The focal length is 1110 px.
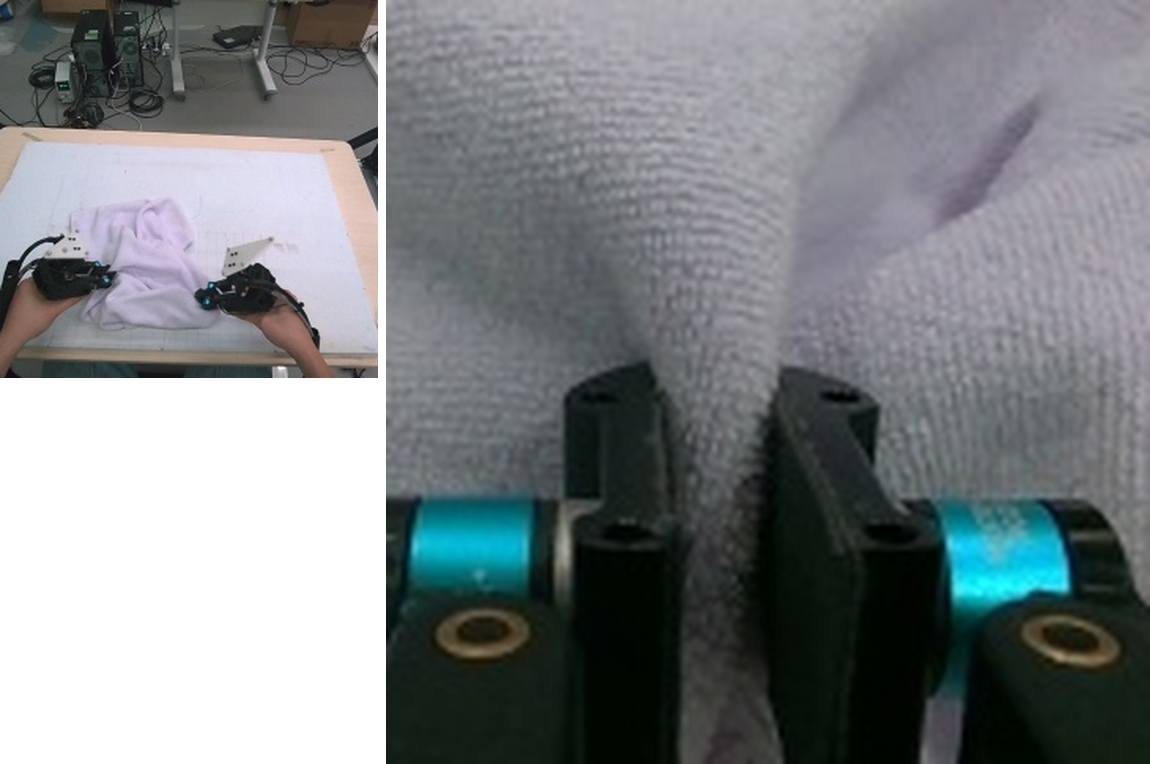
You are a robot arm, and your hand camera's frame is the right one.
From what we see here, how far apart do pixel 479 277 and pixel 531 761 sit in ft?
0.262

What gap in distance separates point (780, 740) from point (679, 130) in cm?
5.8

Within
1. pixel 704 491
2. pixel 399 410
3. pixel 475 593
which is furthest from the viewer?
pixel 399 410

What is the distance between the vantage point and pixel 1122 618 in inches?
3.03

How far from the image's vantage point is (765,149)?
11.5cm

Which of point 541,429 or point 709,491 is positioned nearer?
point 709,491

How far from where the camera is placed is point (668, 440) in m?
0.101

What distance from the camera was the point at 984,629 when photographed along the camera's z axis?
0.074 meters

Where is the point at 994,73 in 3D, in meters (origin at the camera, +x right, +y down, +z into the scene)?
(0.035, -0.049, 0.186)

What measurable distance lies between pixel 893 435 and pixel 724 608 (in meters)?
0.032

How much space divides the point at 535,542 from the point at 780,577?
0.022 meters

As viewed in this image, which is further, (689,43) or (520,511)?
(689,43)

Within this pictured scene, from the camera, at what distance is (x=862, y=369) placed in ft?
0.421

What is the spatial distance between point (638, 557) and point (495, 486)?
51mm

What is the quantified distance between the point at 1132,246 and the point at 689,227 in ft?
0.208

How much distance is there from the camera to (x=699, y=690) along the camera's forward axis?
0.100 metres

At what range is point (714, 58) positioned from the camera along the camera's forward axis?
11.9 cm

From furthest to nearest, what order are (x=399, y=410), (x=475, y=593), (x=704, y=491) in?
1. (x=399, y=410)
2. (x=704, y=491)
3. (x=475, y=593)

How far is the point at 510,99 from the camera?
4.33 inches

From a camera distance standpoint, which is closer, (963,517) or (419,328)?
(963,517)

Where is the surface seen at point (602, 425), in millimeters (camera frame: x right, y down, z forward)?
(-14, 4, 94)

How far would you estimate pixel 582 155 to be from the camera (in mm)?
107

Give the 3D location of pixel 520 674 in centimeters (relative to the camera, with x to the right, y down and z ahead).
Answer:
(-1.5, 1.8, 6.6)
